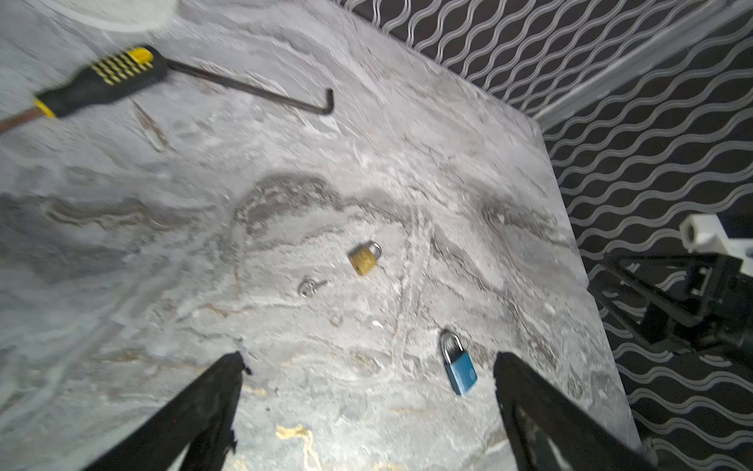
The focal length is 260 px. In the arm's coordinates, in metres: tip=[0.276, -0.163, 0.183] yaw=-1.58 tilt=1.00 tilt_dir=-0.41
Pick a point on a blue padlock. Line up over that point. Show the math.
Blue padlock: at (459, 365)
Where the gripper would land: (264, 360)
Error right in the picture ≈ 0.225 m
Error up in the picture ≈ -0.011 m
Picture right, in the arm's axes = (cos(yaw), sin(yaw)) = (cos(-1.58), sin(-1.58)) = (-0.009, -1.000)
Picture up, in the arm's axes = (-sin(yaw), cos(yaw)) = (1.000, -0.009)
Move = error right × picture right + error up × picture up = 0.225 × (-0.009, -1.000) + (-0.011) × (1.000, -0.009) = (-0.013, -0.225) m
Target = tip + move = (0.276, -0.163) + (-0.013, -0.225) = (0.263, -0.388) m
Distance to move = √((-0.013)² + (-0.225)²) = 0.225 m
Lined up before moving (within 0.02 m)? 0.225 ≥ 0.02, so no
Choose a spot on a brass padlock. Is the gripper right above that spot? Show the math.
Brass padlock: at (364, 257)
Where the gripper would land: (264, 360)
Error right in the picture ≈ 0.092 m
Error up in the picture ≈ 0.097 m
Picture right, in the arm's axes = (cos(yaw), sin(yaw)) = (cos(-1.58), sin(-1.58)) = (-0.009, -1.000)
Picture up, in the arm's axes = (-sin(yaw), cos(yaw)) = (1.000, -0.009)
Move = error right × picture right + error up × picture up = 0.092 × (-0.009, -1.000) + 0.097 × (1.000, -0.009) = (0.096, -0.093) m
Target = tip + move = (0.276, -0.163) + (0.096, -0.093) = (0.372, -0.256) m
Distance to move = √(0.096² + (-0.093)²) = 0.134 m
Lined up (within 0.02 m)? 0.134 ≥ 0.02, so no
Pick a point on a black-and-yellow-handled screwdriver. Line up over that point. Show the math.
Black-and-yellow-handled screwdriver: at (131, 69)
Where the gripper would land: (264, 360)
Error right in the picture ≈ -0.144 m
Error up in the picture ≈ 0.209 m
Picture right, in the arm's axes = (cos(yaw), sin(yaw)) = (cos(-1.58), sin(-1.58)) = (-0.009, -1.000)
Picture up, in the arm's axes = (-sin(yaw), cos(yaw)) = (1.000, -0.009)
Move = error right × picture right + error up × picture up = -0.144 × (-0.009, -1.000) + 0.209 × (1.000, -0.009) = (0.210, 0.142) m
Target = tip + move = (0.276, -0.163) + (0.210, 0.142) = (0.486, -0.021) m
Distance to move = √(0.210² + 0.142²) = 0.254 m
Lined up before moving (within 0.02 m)? 0.254 ≥ 0.02, so no
